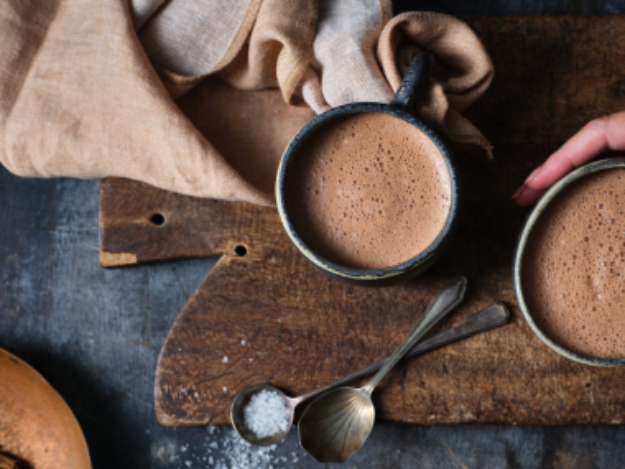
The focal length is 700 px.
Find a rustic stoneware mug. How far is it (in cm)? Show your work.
Position in the image: (410, 117)
Edge pixels: (352, 283), (418, 53)
Span in pixels = √((418 - 352)² + (283 - 53)²) = 239 px
Actual span ≈ 11.7 cm
Distance = focal length × actual span / span in pixels = 700 × 11.7 / 239 = 34.3 cm
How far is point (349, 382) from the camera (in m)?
0.397
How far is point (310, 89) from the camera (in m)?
0.382
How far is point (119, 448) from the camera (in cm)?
43.8
